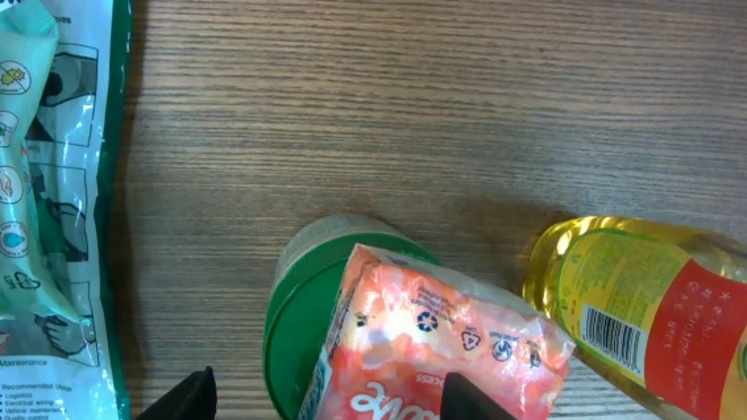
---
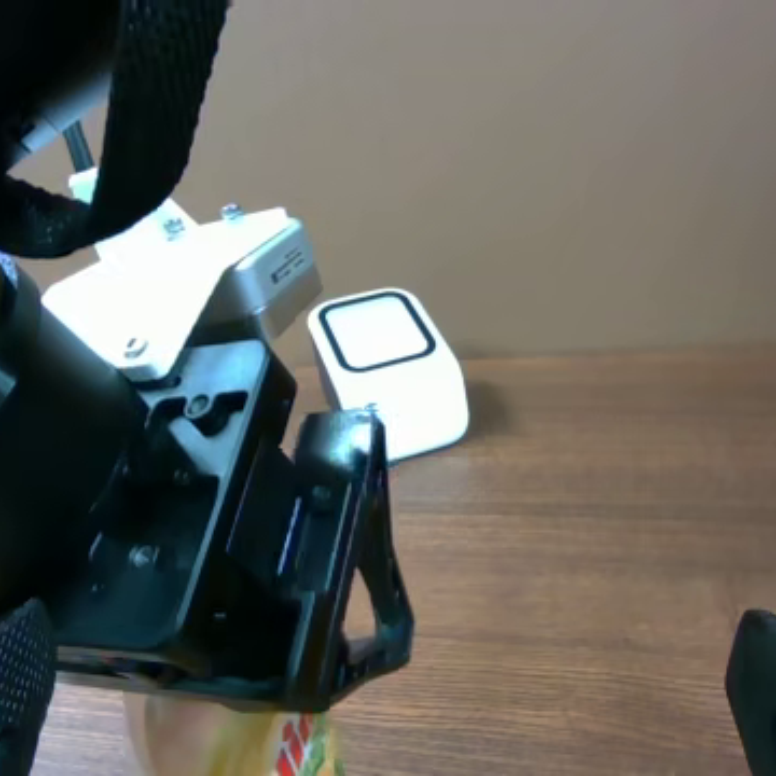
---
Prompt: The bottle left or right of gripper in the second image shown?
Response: left

